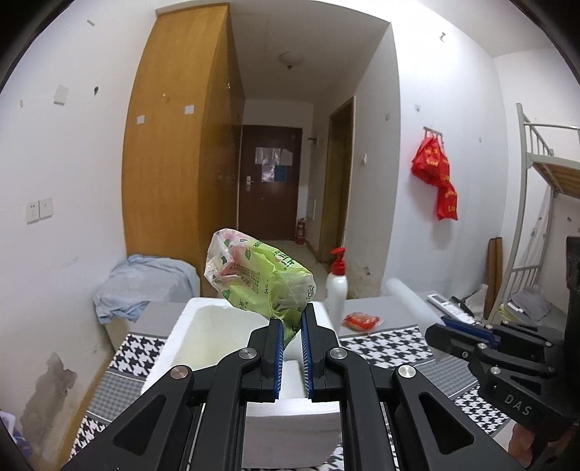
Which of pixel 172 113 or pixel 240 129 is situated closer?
pixel 172 113

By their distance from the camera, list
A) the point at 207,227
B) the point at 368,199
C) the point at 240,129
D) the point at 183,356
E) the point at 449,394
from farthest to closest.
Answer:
the point at 240,129 → the point at 368,199 → the point at 207,227 → the point at 449,394 → the point at 183,356

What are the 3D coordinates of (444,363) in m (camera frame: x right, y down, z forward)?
(0.332, 0.242, 0.354)

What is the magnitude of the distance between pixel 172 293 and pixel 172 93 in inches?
49.91

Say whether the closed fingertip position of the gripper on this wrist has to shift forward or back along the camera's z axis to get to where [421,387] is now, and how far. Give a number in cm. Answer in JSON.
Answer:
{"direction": "back", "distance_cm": 7.7}

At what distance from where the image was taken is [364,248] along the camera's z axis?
1.824m

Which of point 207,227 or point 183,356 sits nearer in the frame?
point 183,356

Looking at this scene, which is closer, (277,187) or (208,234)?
(208,234)

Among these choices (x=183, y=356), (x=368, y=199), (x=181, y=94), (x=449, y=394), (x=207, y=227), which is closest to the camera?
(x=183, y=356)

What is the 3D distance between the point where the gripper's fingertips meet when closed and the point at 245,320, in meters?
0.156

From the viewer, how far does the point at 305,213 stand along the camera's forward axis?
4012 mm

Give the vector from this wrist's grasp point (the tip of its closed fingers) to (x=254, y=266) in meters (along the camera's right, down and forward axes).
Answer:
(-0.019, -0.027, -0.014)

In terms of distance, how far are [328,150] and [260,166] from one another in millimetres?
1414

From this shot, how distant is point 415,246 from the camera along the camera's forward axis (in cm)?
147.6

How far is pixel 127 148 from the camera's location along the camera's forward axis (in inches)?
42.59

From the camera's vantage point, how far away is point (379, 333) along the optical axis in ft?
1.564

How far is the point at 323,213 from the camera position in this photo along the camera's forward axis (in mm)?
2921

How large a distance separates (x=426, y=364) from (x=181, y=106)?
1.684 m

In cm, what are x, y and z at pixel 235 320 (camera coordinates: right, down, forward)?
(-7.2, 8.8, 27.1)

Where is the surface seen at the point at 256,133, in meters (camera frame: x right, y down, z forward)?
(-0.612, -2.072, 3.461)

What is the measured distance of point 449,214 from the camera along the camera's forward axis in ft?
4.412

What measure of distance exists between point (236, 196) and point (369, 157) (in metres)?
2.567

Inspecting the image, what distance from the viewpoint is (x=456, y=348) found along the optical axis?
0.372 feet

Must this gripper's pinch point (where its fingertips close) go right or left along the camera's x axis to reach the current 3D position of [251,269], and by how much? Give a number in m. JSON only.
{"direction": "left", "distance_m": 0.021}

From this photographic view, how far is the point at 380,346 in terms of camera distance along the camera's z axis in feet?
1.422

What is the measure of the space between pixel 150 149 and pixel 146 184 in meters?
0.234

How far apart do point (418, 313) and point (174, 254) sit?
1506 mm
